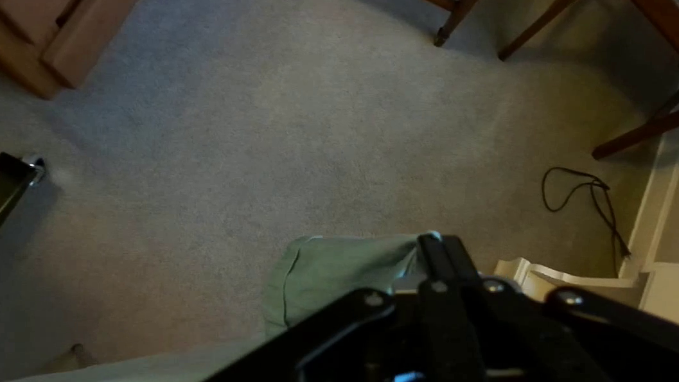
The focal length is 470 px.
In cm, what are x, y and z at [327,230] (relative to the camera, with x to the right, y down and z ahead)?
(-2.8, 9.6, 114.2)

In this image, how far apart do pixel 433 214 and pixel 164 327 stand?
2.265ft

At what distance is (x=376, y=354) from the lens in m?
0.120

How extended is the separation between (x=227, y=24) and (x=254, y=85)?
0.538ft

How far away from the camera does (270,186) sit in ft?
3.708

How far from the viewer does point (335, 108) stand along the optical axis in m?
1.182

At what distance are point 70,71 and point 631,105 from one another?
1.441m

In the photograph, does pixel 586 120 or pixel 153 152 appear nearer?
pixel 153 152

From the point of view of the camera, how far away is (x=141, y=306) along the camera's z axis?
41.24 inches

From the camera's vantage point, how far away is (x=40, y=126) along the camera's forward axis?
1055mm

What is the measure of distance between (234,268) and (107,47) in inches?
22.88

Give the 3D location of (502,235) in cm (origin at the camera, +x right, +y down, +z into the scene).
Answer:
(42.7, 11.7, 121.7)

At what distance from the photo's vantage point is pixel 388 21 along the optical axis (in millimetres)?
1237

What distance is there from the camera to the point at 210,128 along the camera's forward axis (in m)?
1.123

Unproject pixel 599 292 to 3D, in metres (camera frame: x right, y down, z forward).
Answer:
(0.558, 0.218, 0.984)

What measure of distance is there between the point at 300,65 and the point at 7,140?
2.163 ft

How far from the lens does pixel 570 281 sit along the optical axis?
1.022 m

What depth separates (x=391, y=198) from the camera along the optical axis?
46.41 inches

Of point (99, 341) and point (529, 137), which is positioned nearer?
point (99, 341)

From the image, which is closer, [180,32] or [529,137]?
[180,32]

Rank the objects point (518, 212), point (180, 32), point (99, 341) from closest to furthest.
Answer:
point (99, 341)
point (180, 32)
point (518, 212)

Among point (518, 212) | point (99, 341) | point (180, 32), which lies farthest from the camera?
point (518, 212)

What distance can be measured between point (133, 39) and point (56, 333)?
0.672m
